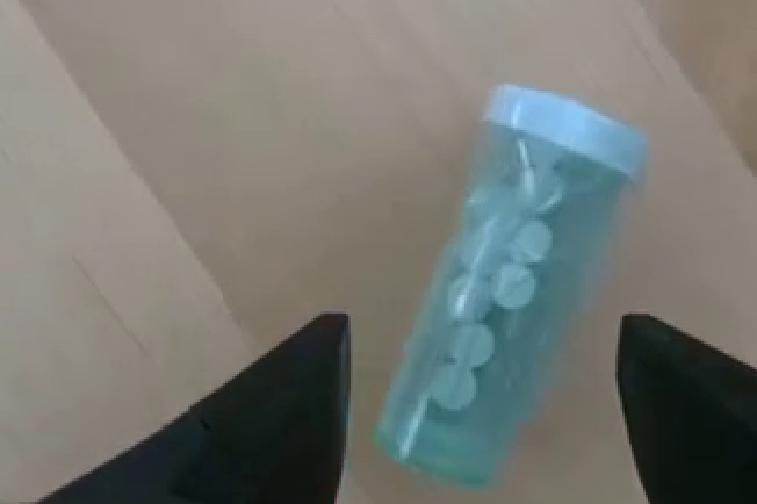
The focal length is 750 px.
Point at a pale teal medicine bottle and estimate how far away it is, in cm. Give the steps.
Position in the image: (558, 159)
Opposite edges: (448, 479), (576, 103)
Apparent size = sqrt((576 - 448)**2 + (479 - 103)**2) = 397 px
Real size ~ 6.4 cm
Depth = focal length * real size / apparent size = 750 * 6.4 / 397 = 12.1 cm
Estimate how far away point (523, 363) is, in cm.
12.1
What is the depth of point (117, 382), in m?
0.137
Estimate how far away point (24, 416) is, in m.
0.137
